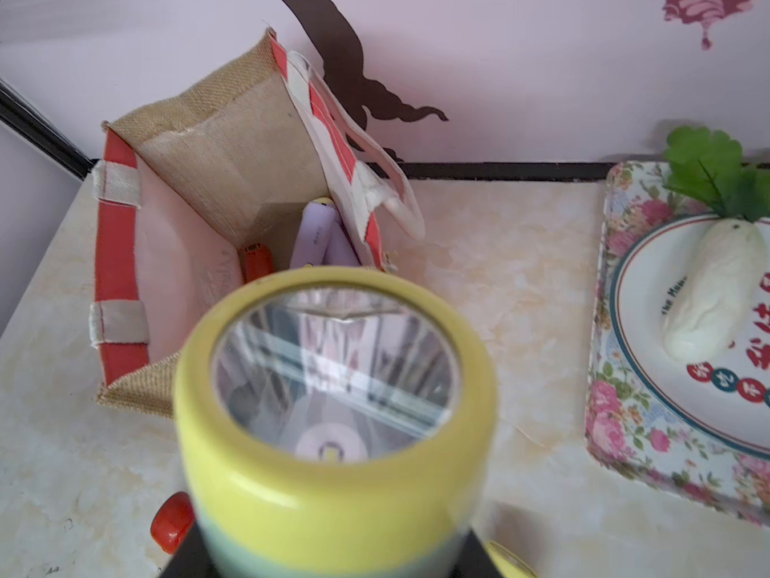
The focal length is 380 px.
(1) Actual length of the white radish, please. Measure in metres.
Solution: 0.124 metres
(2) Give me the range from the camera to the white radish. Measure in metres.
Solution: 0.316 metres
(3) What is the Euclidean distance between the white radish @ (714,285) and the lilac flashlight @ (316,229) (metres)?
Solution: 0.362 metres
